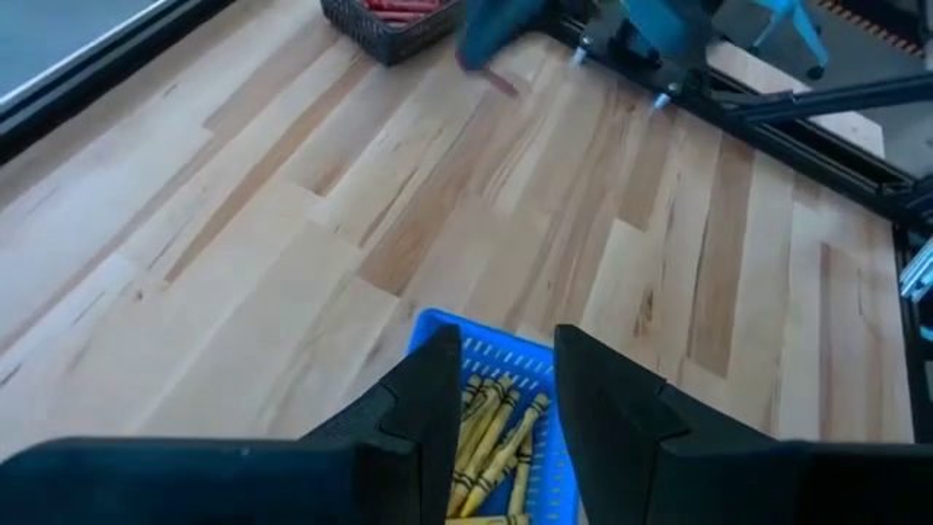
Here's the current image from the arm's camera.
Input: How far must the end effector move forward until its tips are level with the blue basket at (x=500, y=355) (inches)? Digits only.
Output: 6.7
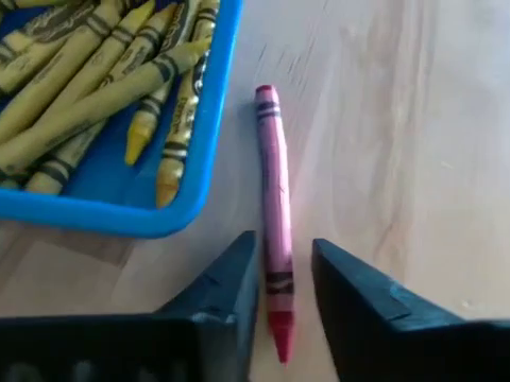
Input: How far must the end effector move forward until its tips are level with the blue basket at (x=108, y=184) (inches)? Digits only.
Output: 0.3
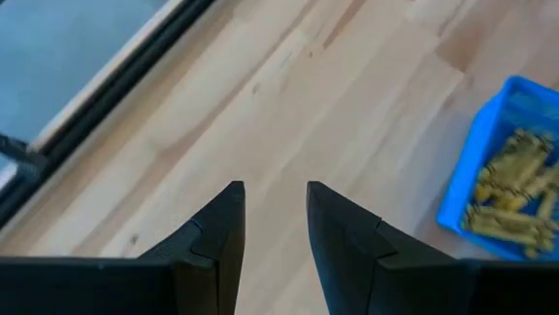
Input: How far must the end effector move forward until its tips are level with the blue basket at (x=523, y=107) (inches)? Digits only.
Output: 7.6
